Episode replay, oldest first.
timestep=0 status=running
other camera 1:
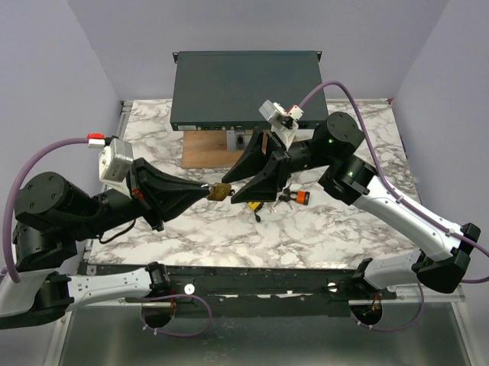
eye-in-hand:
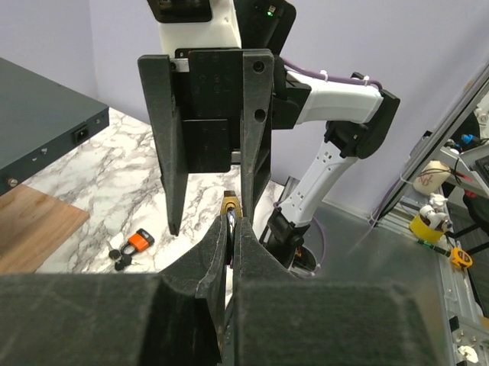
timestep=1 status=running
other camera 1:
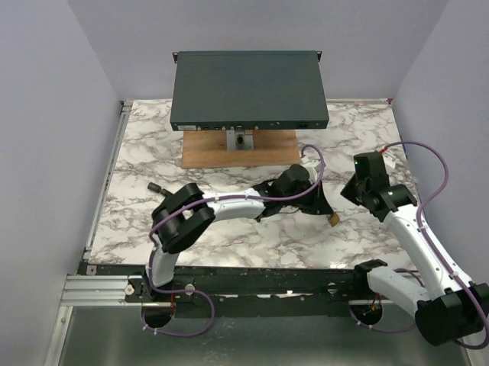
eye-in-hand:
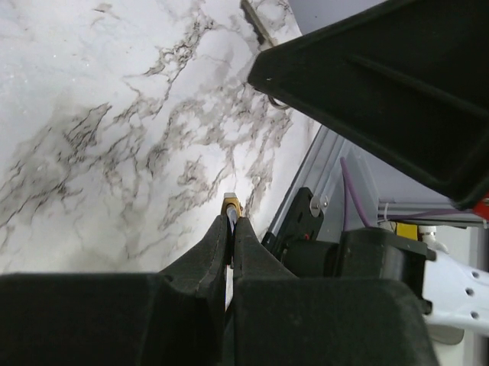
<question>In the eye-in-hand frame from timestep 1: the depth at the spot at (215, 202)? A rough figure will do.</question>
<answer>11 in</answer>
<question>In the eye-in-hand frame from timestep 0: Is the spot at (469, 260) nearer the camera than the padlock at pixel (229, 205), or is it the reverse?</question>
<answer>the padlock at pixel (229, 205)</answer>
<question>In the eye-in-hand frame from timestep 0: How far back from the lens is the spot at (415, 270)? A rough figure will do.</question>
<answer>33 in</answer>
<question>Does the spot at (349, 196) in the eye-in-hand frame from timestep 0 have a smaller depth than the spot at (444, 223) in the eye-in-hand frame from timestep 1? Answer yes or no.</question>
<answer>no</answer>
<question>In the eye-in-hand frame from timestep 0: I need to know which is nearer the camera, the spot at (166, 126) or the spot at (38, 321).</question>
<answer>the spot at (38, 321)</answer>
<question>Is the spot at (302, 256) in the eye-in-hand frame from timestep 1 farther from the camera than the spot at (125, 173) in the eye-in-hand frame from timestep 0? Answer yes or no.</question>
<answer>no</answer>
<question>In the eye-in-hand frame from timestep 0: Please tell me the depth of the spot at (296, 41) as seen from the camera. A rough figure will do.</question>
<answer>29 in</answer>
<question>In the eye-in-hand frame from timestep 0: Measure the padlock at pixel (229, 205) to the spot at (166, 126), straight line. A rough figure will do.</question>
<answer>3 in</answer>
